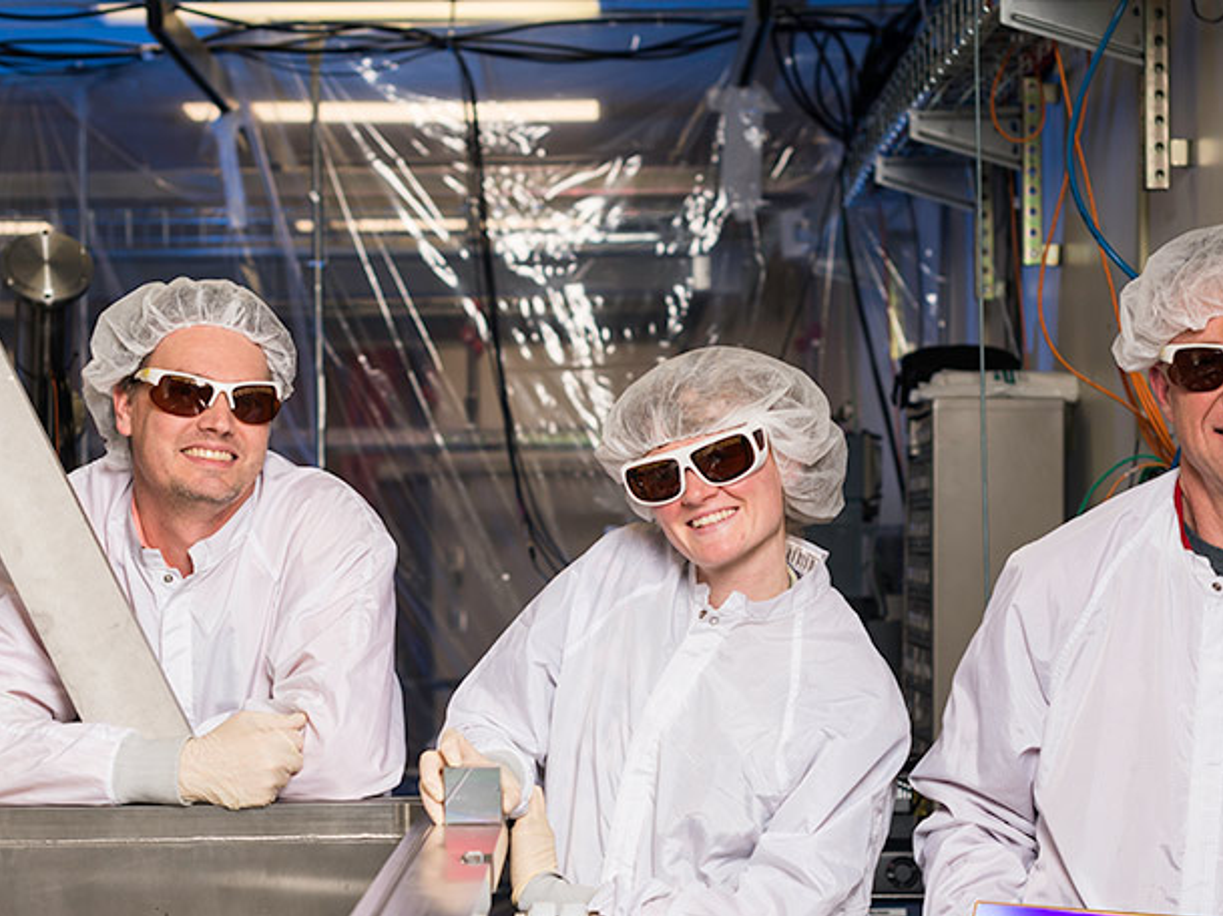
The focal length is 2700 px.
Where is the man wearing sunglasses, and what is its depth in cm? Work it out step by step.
Position in the image: (195, 589)
Opposite edges: (151, 802), (256, 296)
Apparent size = √((256 − 151)² + (802 − 296)²) = 517 px
Actual size ≈ 59.8 cm
Distance = focal length × actual size ÷ apparent size = 2700 × 59.8 ÷ 517 = 312.3 cm
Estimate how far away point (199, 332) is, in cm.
316.0
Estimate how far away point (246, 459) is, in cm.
312.8
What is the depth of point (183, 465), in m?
3.104
